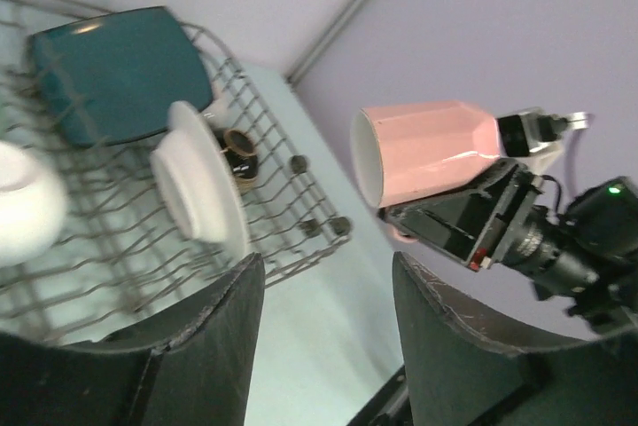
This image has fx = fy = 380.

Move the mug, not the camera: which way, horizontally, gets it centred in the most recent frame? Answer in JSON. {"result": "left"}
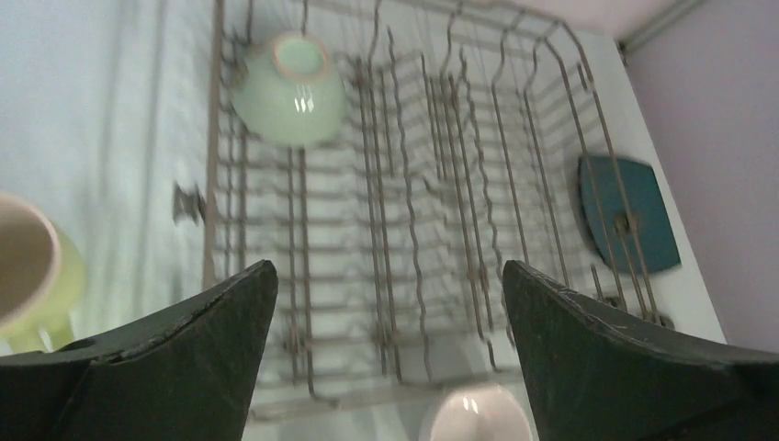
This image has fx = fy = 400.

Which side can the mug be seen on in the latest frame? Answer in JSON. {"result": "left"}
